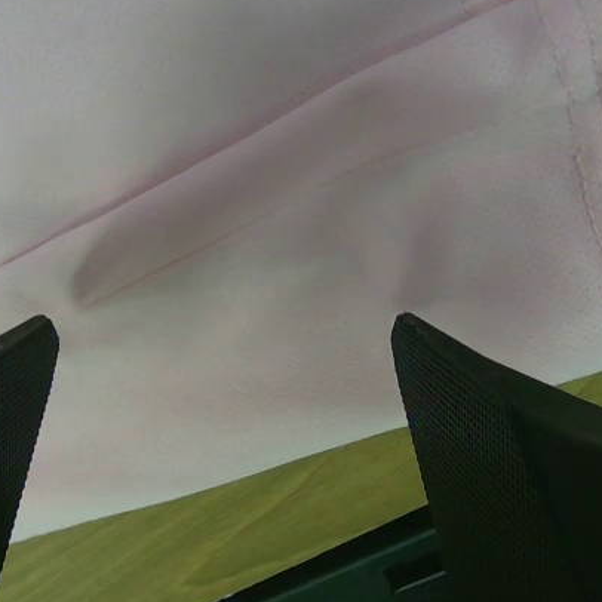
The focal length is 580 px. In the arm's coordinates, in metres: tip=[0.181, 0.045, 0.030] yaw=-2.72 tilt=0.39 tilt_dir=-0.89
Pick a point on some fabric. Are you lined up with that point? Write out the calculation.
Fabric: at (218, 132)
Spot straight below the gripper: (229, 294)
Offset right in the picture ≈ -0.002 m
Offset up in the picture ≈ 0.047 m
Picture right, in the arm's axes = (cos(yaw), sin(yaw)) = (cos(-2.72), sin(-2.72)) = (-0.912, -0.409)
Picture up, in the arm's axes = (-sin(yaw), cos(yaw)) = (0.409, -0.912)
Move = offset right * picture right + offset up * picture up = -0.002 * (-0.912, -0.409) + 0.047 * (0.409, -0.912) = (0.021, -0.042) m
New position = tip + move = (0.181, 0.045) + (0.021, -0.042) = (0.202, 0.003) m
Distance to move = sqrt(0.021^2 + (-0.042)^2) = 0.047 m
Lined up (within 0.02 m)? 0.047 >= 0.02, so no
